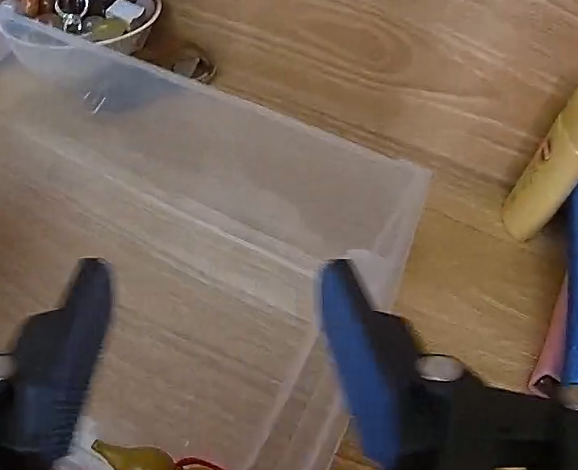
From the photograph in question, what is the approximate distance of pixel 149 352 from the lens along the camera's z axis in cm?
20.9

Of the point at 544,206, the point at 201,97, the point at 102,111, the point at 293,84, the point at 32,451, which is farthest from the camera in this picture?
the point at 293,84

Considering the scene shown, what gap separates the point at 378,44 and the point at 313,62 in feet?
0.151

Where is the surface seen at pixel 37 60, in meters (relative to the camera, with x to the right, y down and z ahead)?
(-0.141, -0.096, 0.244)

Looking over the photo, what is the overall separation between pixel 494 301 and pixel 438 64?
0.144m

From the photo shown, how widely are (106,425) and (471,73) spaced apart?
10.73 inches

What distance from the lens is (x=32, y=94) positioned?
281mm

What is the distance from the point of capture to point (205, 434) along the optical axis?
7.56 inches

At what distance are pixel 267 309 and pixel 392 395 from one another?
0.157 meters

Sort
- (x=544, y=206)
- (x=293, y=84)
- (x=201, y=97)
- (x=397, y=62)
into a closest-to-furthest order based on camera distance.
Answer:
1. (x=201, y=97)
2. (x=544, y=206)
3. (x=397, y=62)
4. (x=293, y=84)

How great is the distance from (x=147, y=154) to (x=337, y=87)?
138 mm

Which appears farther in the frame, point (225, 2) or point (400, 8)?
point (225, 2)

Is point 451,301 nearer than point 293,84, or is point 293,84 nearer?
point 451,301

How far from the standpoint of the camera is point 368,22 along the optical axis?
0.282 m

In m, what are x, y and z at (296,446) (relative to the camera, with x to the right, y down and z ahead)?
(0.006, 0.089, 0.197)

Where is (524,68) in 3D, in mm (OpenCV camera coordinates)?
(146, -93, 268)

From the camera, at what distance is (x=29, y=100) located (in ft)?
0.921

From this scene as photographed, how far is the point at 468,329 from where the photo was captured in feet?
0.824

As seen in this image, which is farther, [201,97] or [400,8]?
[400,8]

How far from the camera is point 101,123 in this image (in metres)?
0.253

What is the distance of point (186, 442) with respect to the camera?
0.188m

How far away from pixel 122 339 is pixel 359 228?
0.118m

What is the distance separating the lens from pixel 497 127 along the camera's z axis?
11.83 inches
